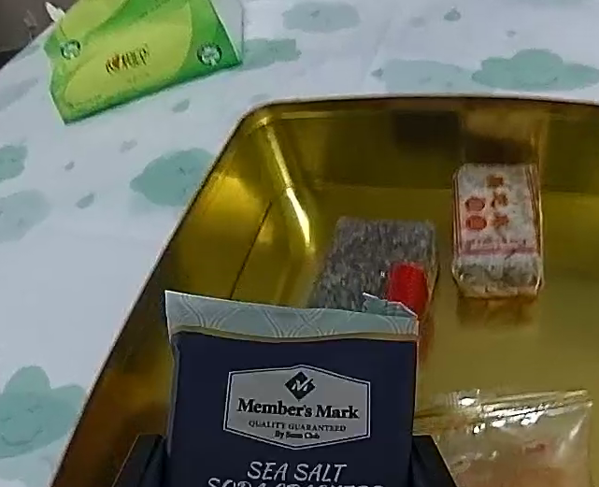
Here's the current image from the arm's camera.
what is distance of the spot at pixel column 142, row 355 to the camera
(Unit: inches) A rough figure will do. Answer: ~7 in.
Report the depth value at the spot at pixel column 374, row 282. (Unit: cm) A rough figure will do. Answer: ~19 cm.
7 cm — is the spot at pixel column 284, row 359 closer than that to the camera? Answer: No.
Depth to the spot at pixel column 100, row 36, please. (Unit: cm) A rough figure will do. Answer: ~35 cm.
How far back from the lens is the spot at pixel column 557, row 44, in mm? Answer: ~297 mm.
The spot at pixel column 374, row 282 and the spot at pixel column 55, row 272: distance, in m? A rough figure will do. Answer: ~0.18 m.
